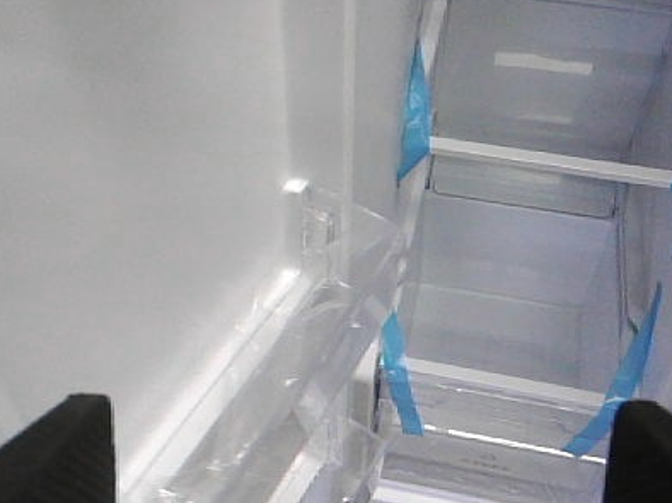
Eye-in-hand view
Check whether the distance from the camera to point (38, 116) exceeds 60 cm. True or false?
false

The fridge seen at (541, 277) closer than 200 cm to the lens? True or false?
true

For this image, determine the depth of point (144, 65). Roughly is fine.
roughly 32 cm

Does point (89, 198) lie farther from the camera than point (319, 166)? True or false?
false

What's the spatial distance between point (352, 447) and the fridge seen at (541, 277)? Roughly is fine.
roughly 42 cm

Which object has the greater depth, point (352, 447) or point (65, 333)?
point (352, 447)

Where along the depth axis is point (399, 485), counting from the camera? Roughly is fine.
roughly 112 cm

